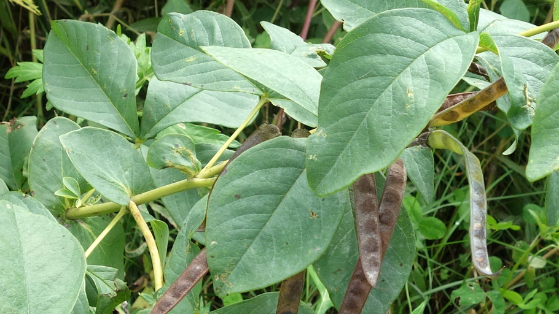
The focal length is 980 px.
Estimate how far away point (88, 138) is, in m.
0.433
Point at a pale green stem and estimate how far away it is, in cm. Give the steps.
Location: (143, 197)
Edge pixels: (65, 217), (221, 170)
Size in the image = √((221 - 65)² + (217 - 170)²) = 163 px
True size ≈ 7.3 cm
Distance = focal length × true size / size in the image = 980 × 7.3 / 163 = 43.9 cm
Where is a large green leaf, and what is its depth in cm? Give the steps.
Location: (384, 93)
Edge pixels: (311, 184), (442, 16)
Size in the image = √((442 - 311)² + (184 - 16)²) = 213 px
True size ≈ 6.9 cm
Distance = focal length × true size / size in the image = 980 × 6.9 / 213 = 31.7 cm
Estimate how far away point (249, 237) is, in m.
0.353
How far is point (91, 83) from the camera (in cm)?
48.3
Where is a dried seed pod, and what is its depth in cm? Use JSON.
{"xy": [359, 275], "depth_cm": 37.5}
